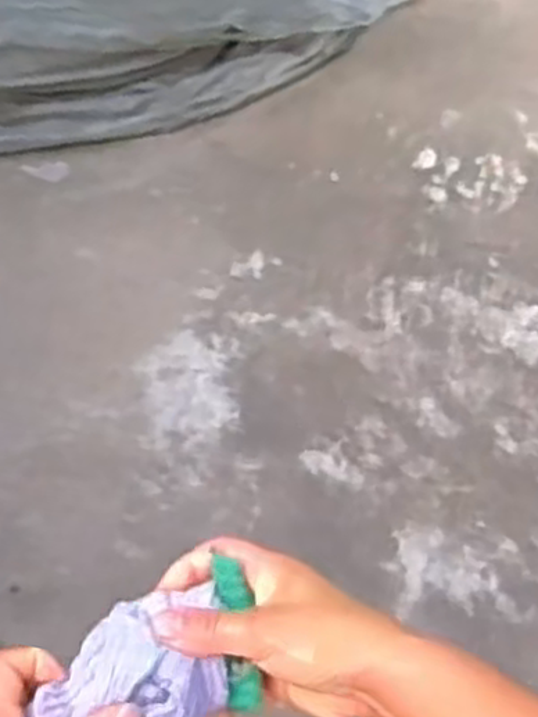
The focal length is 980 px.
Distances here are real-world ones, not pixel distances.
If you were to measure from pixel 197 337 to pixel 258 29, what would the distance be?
625 millimetres

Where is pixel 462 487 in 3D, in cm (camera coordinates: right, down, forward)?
(31.7, 21.5, 161.3)

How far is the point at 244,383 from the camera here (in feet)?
5.593

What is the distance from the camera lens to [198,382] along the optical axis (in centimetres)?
169.7

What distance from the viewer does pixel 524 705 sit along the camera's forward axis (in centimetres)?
42.6

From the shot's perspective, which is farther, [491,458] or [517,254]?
[517,254]

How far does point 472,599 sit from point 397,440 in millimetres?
294

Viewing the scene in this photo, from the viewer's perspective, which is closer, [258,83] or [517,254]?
[517,254]

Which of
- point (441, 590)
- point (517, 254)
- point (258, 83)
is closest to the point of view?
point (441, 590)

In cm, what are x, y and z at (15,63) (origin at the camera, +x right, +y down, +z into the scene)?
(-46.4, -53.4, 182.0)

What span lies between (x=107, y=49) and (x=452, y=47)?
713mm

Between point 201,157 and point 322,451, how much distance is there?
666mm

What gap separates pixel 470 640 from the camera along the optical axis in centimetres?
149.5

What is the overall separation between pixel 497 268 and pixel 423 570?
59.2 cm

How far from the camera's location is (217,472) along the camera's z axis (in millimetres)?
1624

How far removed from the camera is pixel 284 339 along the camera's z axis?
1751 mm

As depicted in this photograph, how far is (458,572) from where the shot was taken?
1538 millimetres

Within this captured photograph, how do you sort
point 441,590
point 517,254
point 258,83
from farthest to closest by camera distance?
point 258,83 > point 517,254 > point 441,590

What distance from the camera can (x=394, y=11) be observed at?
2099 mm

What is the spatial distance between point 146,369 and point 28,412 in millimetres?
216

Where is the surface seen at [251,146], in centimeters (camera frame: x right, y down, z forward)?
(-3.7, -41.5, 198.7)

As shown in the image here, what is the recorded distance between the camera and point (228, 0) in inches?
73.48
